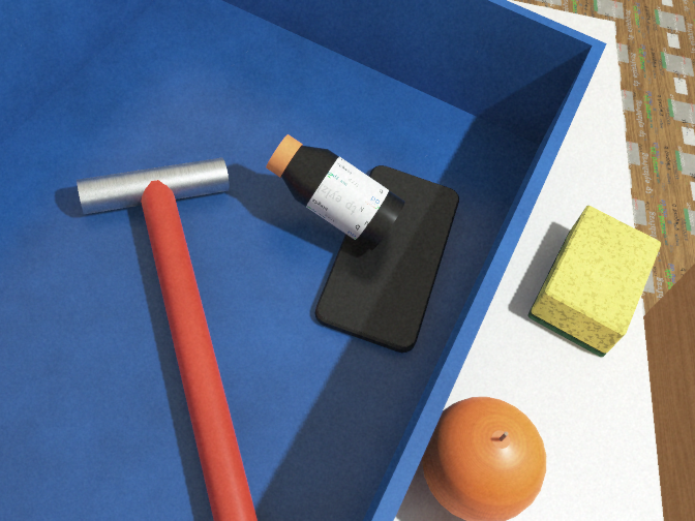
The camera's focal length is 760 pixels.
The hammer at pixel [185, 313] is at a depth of 20.4 inches.
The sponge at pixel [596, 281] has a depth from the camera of 22.3 inches.
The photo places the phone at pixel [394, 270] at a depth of 22.9 inches.
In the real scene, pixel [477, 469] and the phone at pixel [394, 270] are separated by 7.2 inches, point to point.
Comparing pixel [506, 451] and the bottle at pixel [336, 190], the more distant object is the bottle at pixel [336, 190].
